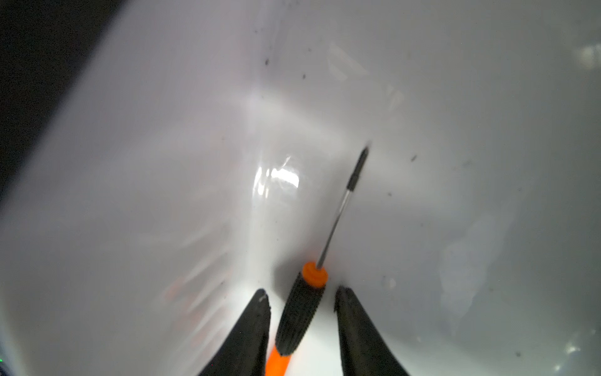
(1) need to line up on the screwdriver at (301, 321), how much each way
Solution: Left by 1mm / down by 7mm
